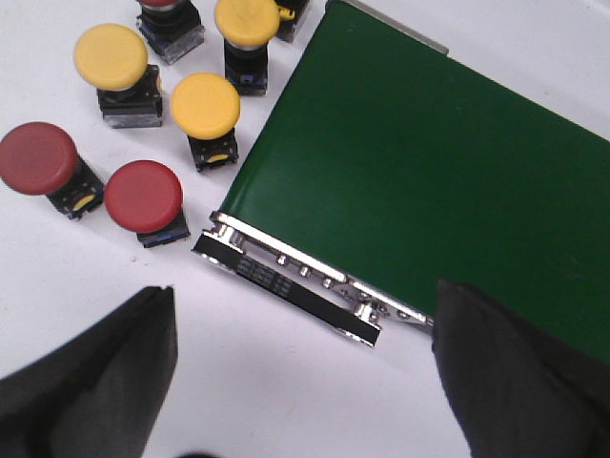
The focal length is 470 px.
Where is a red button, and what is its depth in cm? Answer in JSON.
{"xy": [143, 195], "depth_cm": 24.2}
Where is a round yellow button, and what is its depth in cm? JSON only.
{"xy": [249, 23], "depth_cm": 27.1}
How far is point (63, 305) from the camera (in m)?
0.296
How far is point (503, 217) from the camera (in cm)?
27.4
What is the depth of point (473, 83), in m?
0.288
